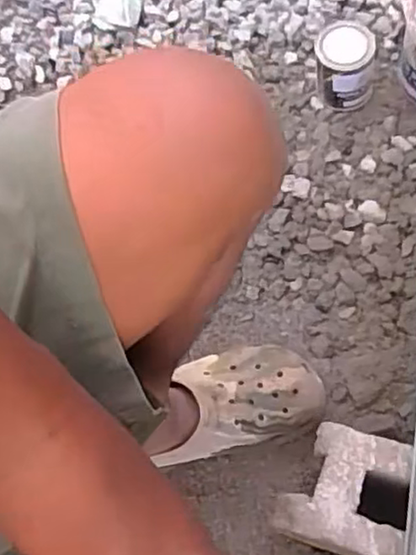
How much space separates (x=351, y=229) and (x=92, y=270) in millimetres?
503

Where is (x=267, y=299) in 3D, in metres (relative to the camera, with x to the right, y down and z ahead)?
(0.075, 0.028, 0.805)

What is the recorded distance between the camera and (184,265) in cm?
37.7

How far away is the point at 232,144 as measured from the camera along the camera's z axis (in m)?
0.362

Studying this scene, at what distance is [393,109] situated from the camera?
85.3 cm

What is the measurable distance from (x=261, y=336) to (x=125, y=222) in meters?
0.455

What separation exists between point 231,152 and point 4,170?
0.394 ft

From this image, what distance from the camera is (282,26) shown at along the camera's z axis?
948 mm

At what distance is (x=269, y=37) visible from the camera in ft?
3.109

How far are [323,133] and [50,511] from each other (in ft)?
2.162

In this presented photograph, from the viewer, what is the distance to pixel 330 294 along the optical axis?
31.32 inches

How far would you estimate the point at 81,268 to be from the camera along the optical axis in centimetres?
37.2

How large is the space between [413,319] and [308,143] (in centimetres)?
26.8

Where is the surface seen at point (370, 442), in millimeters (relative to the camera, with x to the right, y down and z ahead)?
(137, 138, 526)

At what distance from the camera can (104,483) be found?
31.8 cm

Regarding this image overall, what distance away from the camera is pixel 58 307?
380 millimetres

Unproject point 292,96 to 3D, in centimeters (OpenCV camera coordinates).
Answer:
(11.5, -23.7, 88.7)
